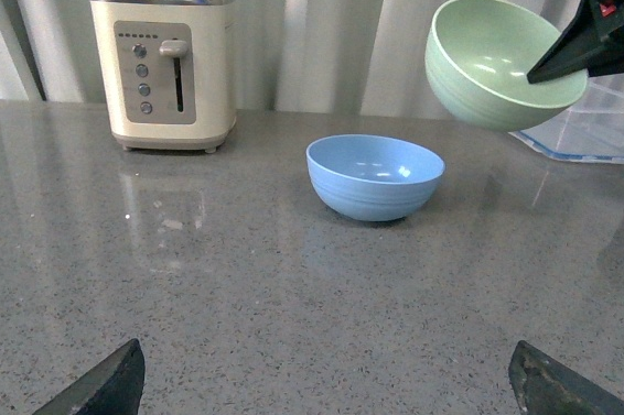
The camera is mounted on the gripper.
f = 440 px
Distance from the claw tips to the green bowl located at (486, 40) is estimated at 17.5 inches.
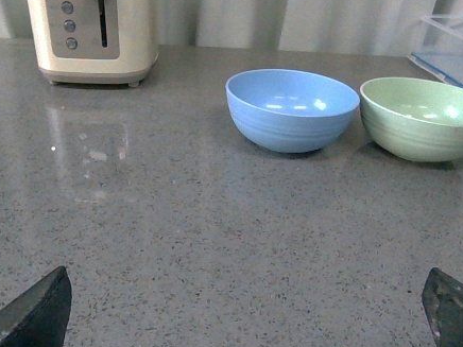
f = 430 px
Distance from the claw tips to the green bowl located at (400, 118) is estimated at 13.8 inches.
